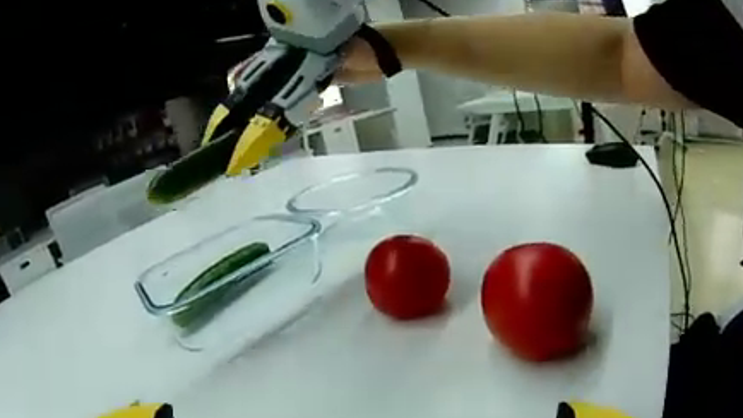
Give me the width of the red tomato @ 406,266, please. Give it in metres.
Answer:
It's about 0.06 m across.
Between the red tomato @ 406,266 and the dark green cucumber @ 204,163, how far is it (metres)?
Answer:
Looks like 0.18 m.
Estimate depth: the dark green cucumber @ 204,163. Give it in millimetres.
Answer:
The camera is 276 mm from the dark green cucumber @ 204,163.
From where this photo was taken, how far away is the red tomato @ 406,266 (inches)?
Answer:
Its depth is about 10 in.
